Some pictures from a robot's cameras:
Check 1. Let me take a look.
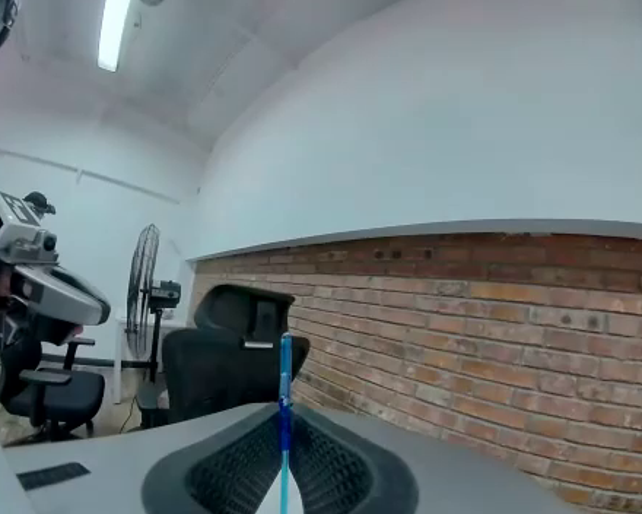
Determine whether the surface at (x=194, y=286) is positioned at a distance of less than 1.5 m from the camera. No.
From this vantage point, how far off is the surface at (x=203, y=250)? I'd estimate 2.01 m.
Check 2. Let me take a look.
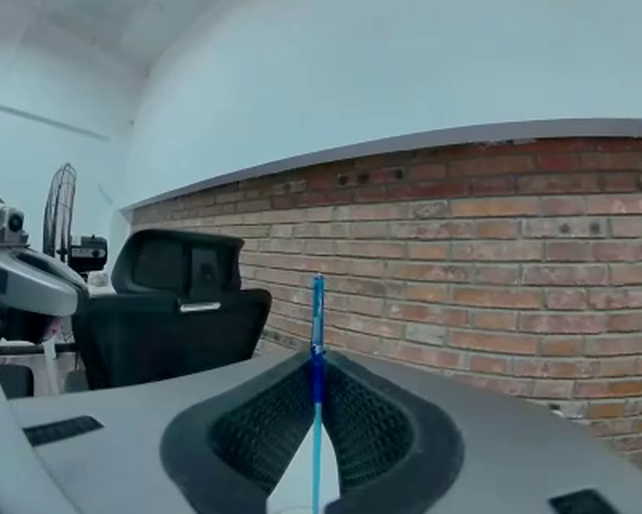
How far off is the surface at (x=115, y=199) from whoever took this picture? 2.02 m or so.
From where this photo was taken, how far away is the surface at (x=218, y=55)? Its depth is about 1.12 m.
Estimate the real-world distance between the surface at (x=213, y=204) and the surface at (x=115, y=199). Around 1.76 m.
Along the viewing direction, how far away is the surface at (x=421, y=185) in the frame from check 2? The surface at (x=421, y=185) in the frame from check 2 sits about 0.67 m away.
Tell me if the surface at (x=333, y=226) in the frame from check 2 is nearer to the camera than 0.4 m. No.
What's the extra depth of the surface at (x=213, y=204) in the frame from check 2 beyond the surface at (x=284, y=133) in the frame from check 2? 0.45 m behind.
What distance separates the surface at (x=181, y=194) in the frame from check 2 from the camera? 1.34 m from the camera.
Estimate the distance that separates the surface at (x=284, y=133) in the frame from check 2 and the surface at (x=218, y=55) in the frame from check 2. Somewhere around 0.98 m.
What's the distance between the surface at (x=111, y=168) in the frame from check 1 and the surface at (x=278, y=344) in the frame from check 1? Roughly 2.92 m.
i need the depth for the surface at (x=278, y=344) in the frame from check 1 I'd say 0.65 m.
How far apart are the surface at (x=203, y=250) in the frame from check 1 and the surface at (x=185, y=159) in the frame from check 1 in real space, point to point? Best guess: 1.53 m.
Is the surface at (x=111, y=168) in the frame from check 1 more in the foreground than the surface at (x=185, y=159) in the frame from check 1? Yes.
